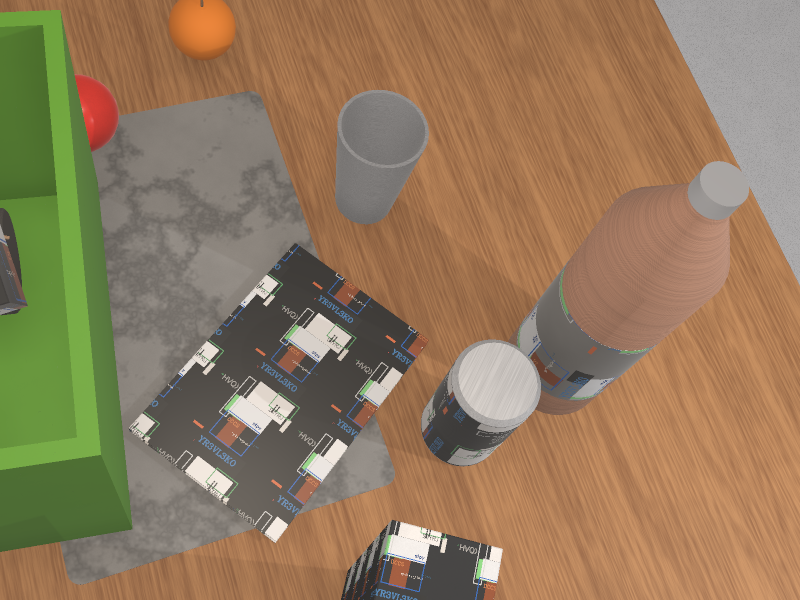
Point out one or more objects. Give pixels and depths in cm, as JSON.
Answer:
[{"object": "can", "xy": [480, 402], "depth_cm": 67.2}, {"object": "book", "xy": [280, 390], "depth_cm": 76.7}]

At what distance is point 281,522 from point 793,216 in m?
1.501

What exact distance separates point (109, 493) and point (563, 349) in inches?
13.08

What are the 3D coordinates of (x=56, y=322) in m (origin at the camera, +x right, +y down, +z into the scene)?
(-0.274, 0.018, 0.764)

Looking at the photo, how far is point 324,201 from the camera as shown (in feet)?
2.803

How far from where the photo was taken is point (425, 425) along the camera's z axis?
0.764 meters

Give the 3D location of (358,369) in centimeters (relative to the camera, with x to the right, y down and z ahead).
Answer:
(-3.4, 5.7, 78.5)

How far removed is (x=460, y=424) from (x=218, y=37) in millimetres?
417

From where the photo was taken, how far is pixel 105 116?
79.5 cm

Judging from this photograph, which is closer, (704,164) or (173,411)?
(173,411)

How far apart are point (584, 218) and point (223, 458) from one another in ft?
1.311

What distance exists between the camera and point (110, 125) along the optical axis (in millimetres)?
803

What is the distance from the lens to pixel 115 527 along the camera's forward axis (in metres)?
0.695

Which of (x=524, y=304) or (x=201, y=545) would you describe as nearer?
(x=201, y=545)

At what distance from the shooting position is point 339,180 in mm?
807

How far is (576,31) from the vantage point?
98.6 cm

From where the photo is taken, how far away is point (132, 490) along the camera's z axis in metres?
0.725

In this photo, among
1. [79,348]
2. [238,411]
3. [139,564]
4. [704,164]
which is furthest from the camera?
[704,164]
